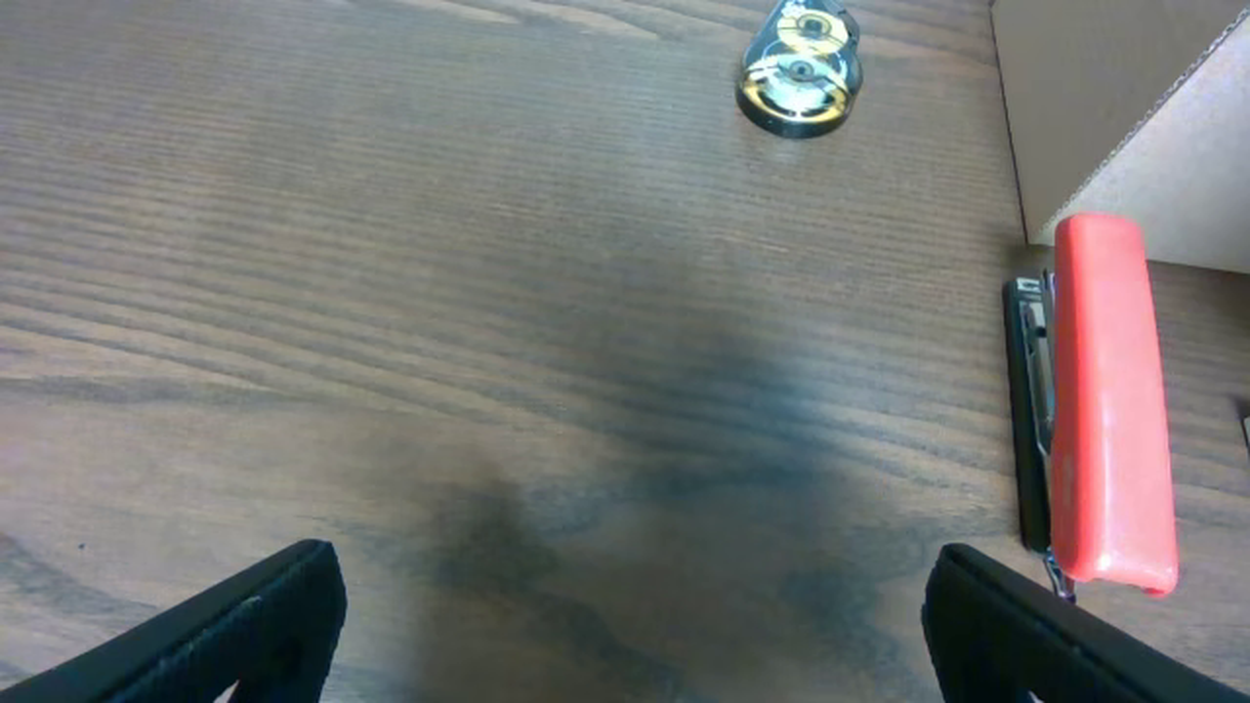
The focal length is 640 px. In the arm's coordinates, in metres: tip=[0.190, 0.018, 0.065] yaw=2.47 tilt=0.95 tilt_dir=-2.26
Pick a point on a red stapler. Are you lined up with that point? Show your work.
Red stapler: at (1114, 401)
Spot straight below the gripper: (617, 624)
Offset right in the image ≈ 0.122 m
Offset up in the image ≈ 0.049 m
Image right, in the arm's axes = (cos(yaw), sin(yaw)) = (cos(2.47), sin(2.47)) = (-0.783, 0.622)
Image up, in the arm's axes = (-sin(yaw), cos(yaw)) = (-0.622, -0.783)
Move = offset right × image right + offset up × image up = 0.122 × (-0.783, 0.622) + 0.049 × (-0.622, -0.783) = (-0.126, 0.038) m
Target = tip + move = (0.190, 0.018) + (-0.126, 0.038) = (0.064, 0.056) m
Length of the move = √((-0.126)² + 0.038²) = 0.132 m
Lined up (within 0.02 m)? 0.132 ≥ 0.02, so no
